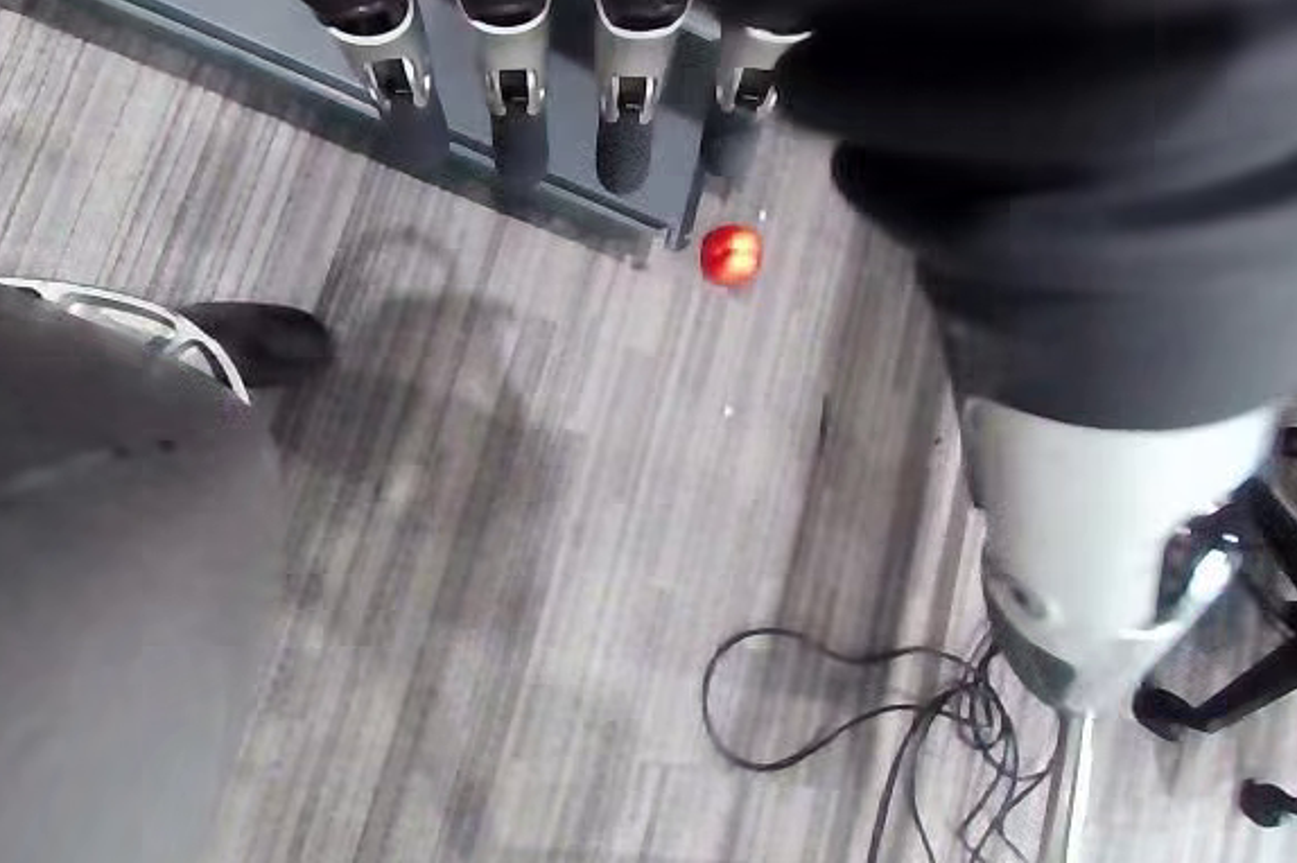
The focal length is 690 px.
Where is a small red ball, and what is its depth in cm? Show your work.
Position in the image: (728, 247)
Endpoints: (732, 224), (732, 285)
Span in pixels = 285 - 224 = 61 px
Physical span ≈ 5.8 cm
Depth = focal length * physical span / span in pixels = 690 * 5.8 / 61 = 65.6 cm
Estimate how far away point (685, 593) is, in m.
0.673
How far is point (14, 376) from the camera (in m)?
0.151
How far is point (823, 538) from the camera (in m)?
0.727
